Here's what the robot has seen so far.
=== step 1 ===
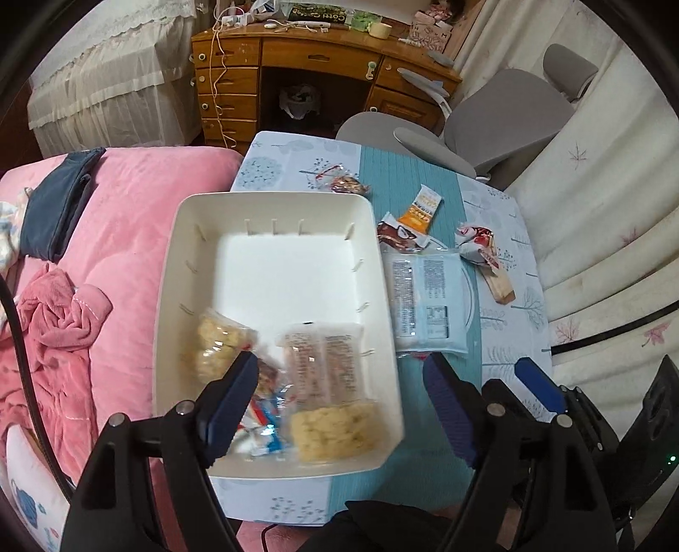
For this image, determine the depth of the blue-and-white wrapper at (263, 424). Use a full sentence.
From the lens, the blue-and-white wrapper at (263, 424) is about 25 centimetres away.

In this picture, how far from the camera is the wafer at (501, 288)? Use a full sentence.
Relative to the camera, the wafer at (501, 288) sits at a depth of 41 centimetres.

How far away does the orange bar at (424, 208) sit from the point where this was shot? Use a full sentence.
In camera coordinates, the orange bar at (424, 208) has a depth of 43 centimetres.

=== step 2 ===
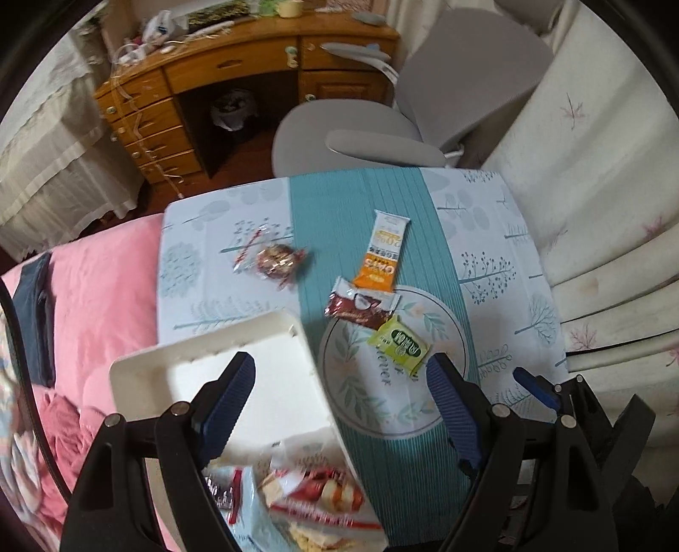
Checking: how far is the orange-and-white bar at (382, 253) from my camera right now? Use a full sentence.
From the viewpoint of this photo, the orange-and-white bar at (382, 253) is 34 centimetres away.

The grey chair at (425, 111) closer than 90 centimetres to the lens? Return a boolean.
true

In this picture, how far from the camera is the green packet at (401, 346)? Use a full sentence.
The green packet at (401, 346) appears at a camera distance of 31 centimetres.

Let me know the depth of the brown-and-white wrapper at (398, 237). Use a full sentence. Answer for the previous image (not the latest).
The distance between the lens and the brown-and-white wrapper at (398, 237) is 40 centimetres.

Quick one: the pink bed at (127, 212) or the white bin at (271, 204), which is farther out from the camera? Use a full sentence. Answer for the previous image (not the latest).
From the camera's viewpoint, the farther of the white bin at (271, 204) and the pink bed at (127, 212) is the pink bed.

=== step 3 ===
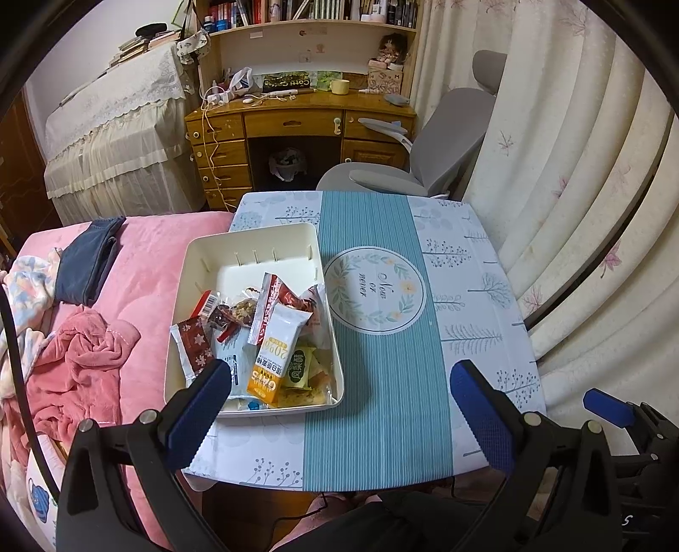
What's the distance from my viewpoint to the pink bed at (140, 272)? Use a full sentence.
In camera coordinates, the pink bed at (140, 272) has a depth of 64 centimetres.

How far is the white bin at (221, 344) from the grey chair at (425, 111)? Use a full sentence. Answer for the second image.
The distance separating the white bin at (221, 344) and the grey chair at (425, 111) is roughly 71 centimetres.

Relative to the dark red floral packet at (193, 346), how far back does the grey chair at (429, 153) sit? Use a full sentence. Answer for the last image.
Measured from the camera, the grey chair at (429, 153) sits behind the dark red floral packet at (193, 346) by 52 centimetres.

